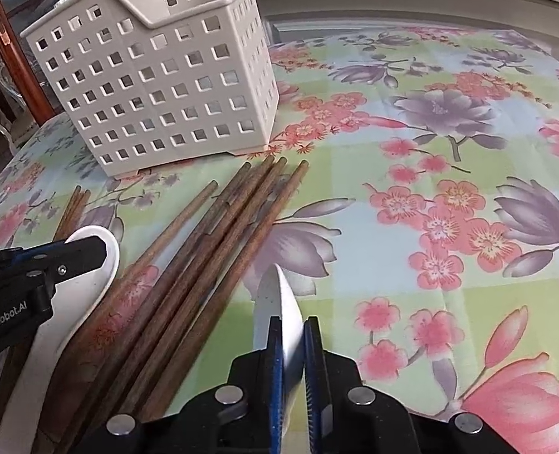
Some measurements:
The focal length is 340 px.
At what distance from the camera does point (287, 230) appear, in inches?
approximately 7.0 inches
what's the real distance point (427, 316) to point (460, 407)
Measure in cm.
approximately 4.1 centimeters
